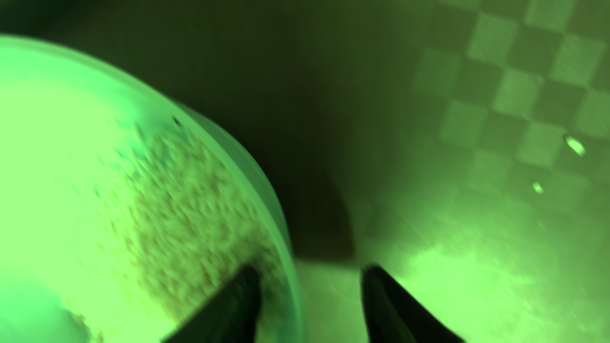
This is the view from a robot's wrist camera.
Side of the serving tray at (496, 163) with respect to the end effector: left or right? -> Right
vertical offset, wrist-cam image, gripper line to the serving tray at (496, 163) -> Up: 3.2 centimeters
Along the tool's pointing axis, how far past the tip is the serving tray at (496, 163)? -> ~1.8 centimeters
